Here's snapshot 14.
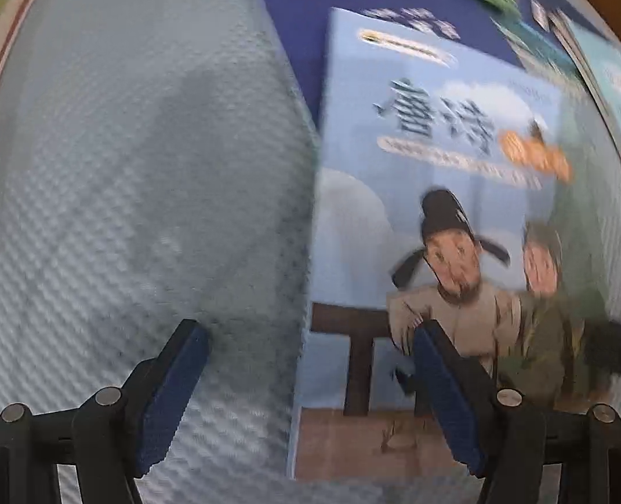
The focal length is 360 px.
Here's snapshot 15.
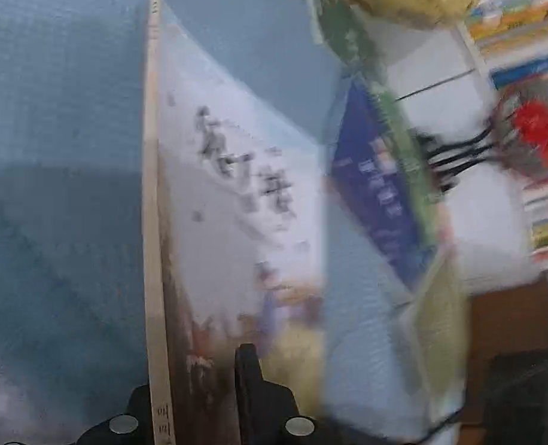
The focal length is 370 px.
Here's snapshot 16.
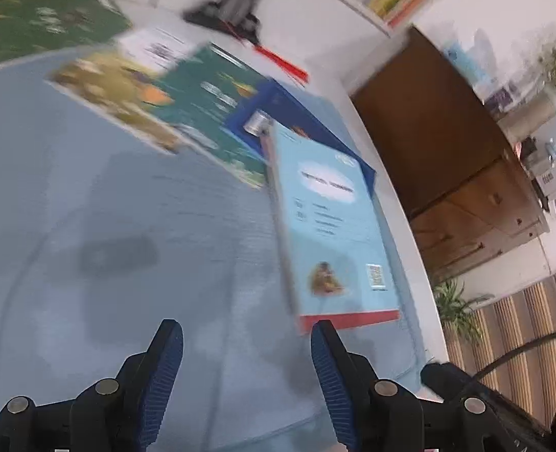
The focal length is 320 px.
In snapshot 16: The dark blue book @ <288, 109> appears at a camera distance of 0.410 metres.
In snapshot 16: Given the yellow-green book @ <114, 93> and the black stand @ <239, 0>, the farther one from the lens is the black stand.
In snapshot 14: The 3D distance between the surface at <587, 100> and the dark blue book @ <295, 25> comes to 0.230 metres.
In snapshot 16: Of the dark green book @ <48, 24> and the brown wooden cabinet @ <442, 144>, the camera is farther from the brown wooden cabinet.
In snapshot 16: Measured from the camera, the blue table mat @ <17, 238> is 0.157 metres away.
